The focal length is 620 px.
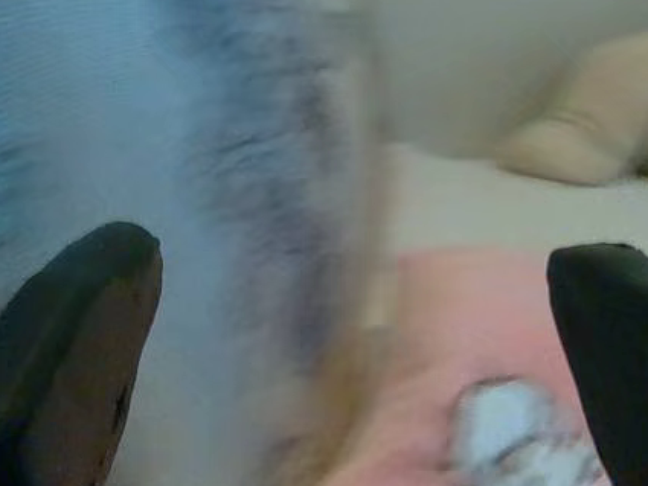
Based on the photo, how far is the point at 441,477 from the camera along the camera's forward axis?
28.0 cm

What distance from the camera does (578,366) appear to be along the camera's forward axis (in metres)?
0.096

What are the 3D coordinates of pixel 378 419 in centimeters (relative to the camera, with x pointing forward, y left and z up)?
(31.2, -2.7, -8.7)

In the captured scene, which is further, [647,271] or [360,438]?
[360,438]

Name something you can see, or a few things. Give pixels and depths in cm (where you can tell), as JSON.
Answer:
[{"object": "blanket", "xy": [119, 111]}, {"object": "pillow", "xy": [453, 370], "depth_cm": 32.6}]

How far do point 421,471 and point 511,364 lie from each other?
78 mm

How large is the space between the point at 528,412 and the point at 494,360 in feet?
0.113

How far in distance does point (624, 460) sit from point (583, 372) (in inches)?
0.57

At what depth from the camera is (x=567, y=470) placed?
281 mm

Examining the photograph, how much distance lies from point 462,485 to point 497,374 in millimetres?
64

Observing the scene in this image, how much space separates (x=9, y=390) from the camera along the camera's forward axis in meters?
0.061

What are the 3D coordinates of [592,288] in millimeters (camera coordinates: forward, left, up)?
(91, -39, -7)

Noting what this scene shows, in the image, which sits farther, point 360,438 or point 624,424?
point 360,438

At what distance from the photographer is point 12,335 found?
0.221 ft

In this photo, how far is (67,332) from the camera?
69 mm

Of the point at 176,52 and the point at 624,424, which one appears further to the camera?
the point at 176,52

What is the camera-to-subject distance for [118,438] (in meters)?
0.088

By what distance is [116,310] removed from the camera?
0.267 ft
